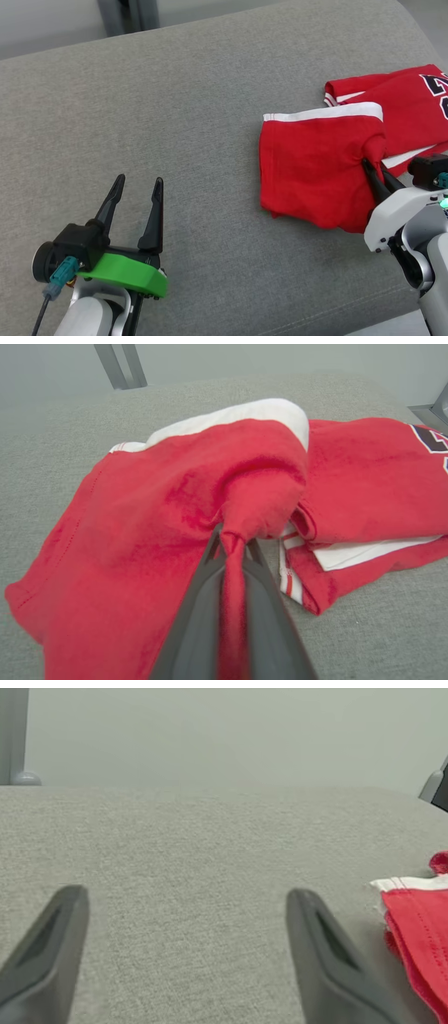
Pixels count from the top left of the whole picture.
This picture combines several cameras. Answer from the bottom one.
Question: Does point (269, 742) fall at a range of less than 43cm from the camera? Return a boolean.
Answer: false

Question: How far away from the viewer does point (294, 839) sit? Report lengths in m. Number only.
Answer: 0.395

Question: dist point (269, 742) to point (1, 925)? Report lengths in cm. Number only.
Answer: 69.3

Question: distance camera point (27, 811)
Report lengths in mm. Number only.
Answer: 329

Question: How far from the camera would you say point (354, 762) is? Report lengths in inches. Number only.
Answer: 39.3

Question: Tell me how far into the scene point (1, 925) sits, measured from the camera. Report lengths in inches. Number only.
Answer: 8.8

